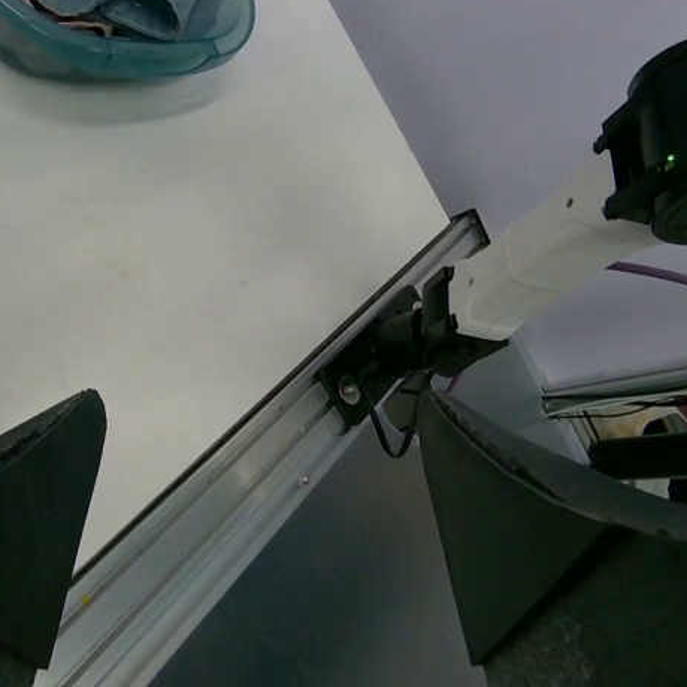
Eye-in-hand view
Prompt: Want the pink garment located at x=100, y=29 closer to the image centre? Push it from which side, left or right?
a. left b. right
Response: a

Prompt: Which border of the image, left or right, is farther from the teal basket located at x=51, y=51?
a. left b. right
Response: b

